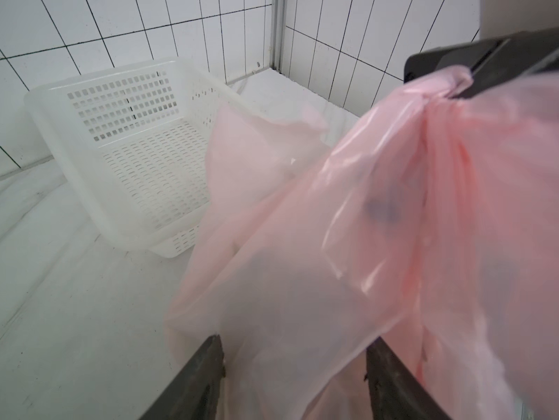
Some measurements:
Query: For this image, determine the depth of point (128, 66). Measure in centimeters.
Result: About 42.2cm from the camera.
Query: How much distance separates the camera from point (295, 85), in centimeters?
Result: That's 66.2cm.
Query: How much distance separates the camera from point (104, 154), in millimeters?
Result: It's 421mm away.
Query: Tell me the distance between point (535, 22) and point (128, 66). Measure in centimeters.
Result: 52.2cm or so.
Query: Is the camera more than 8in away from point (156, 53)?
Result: yes
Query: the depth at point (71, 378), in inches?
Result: Maybe 9.7in.
